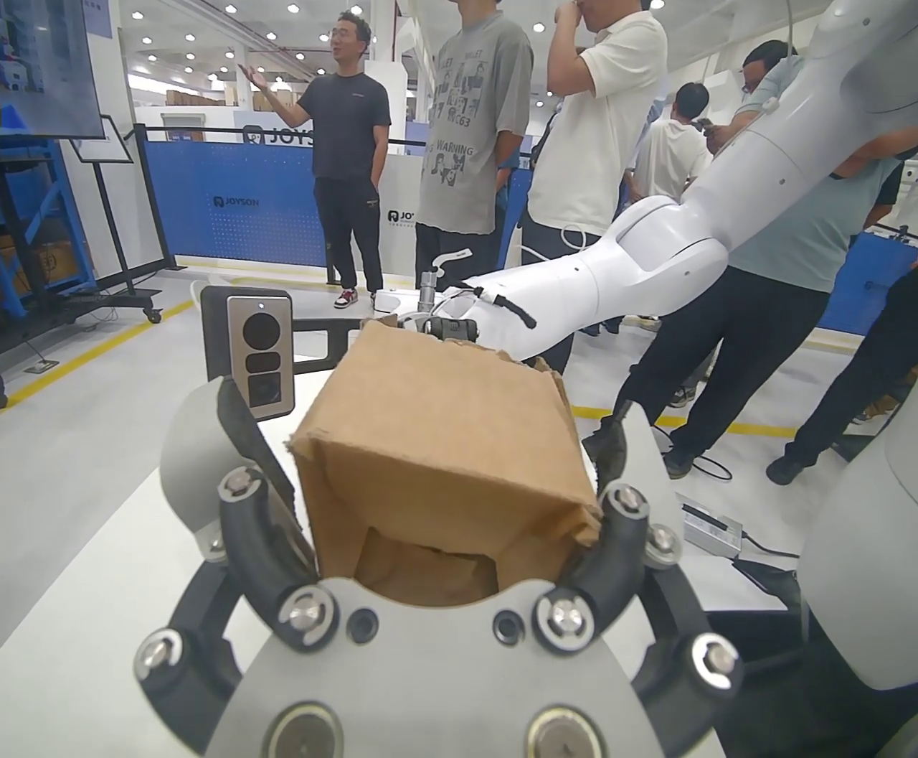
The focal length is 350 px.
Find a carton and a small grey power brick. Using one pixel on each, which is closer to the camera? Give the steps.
Carton: pixel (437, 446), depth ≈ 8.3 cm
Small grey power brick: pixel (710, 527), depth ≈ 109.9 cm
Compare the depths: 8.3 < 109.9
Closer: carton
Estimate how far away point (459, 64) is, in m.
1.132
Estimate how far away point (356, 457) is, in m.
0.080
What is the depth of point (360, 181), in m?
2.033
